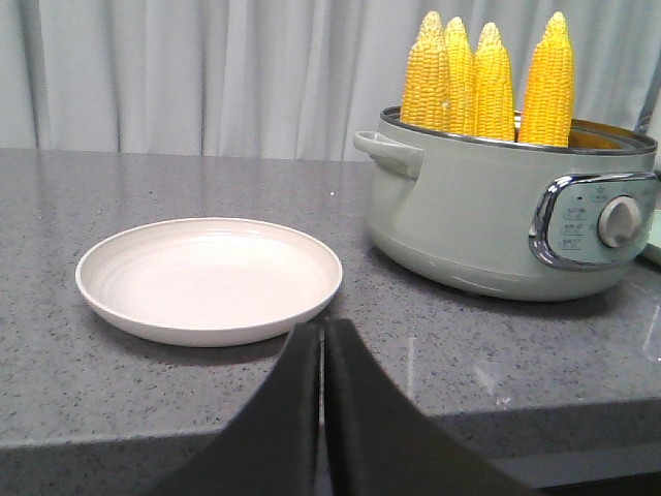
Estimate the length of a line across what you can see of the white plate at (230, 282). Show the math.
Actual size ~ 18.3 cm
Edge pixels: (76, 282), (340, 282)
Size in the image = 340 - 76 = 264 px
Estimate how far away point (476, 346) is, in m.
0.365
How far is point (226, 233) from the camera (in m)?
0.479
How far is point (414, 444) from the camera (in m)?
0.070
